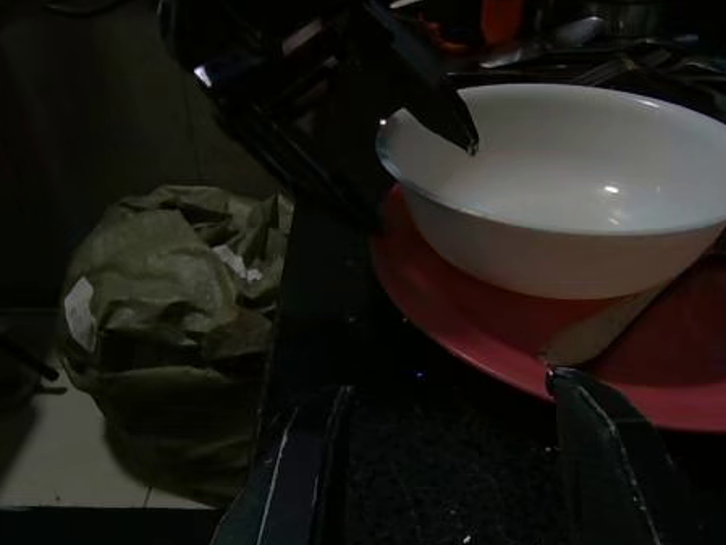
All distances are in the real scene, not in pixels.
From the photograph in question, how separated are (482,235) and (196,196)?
0.99m

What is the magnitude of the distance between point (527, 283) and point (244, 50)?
131mm

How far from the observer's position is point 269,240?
1.07 metres

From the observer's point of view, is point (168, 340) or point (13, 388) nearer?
point (168, 340)

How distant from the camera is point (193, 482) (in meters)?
1.05

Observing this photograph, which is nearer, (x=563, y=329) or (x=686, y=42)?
(x=563, y=329)

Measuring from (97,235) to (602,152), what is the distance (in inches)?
35.80

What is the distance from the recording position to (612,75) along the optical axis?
49.5cm

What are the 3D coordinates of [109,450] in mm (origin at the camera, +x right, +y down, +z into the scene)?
(-439, 309, 1148)

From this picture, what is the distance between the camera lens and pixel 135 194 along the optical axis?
125.3 centimetres

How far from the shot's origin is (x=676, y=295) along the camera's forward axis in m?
0.26

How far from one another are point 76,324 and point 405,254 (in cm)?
83.2

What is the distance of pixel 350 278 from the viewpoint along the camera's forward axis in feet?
0.88

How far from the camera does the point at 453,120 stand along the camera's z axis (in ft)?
0.90

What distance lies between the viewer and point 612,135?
32.0 centimetres

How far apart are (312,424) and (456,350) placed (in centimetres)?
13.2

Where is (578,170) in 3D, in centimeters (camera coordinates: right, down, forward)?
(10.9, -5.2, 32.6)

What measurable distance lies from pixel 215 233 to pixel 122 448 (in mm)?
418

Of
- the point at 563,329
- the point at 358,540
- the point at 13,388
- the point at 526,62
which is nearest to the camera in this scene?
the point at 358,540

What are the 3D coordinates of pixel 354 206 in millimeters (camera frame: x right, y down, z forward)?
(-3, -27, 262)

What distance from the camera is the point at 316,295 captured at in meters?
0.26

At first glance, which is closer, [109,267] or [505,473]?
[505,473]

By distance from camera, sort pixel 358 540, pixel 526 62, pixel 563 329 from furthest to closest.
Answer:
pixel 526 62
pixel 563 329
pixel 358 540
